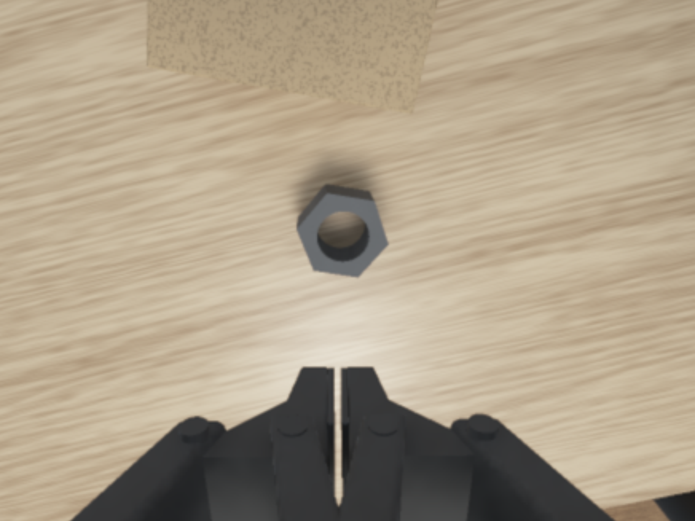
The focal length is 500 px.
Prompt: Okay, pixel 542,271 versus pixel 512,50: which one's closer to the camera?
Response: Pixel 512,50.

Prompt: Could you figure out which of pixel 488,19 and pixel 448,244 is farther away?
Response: Pixel 448,244.

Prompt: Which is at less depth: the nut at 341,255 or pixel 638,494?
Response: The nut at 341,255.

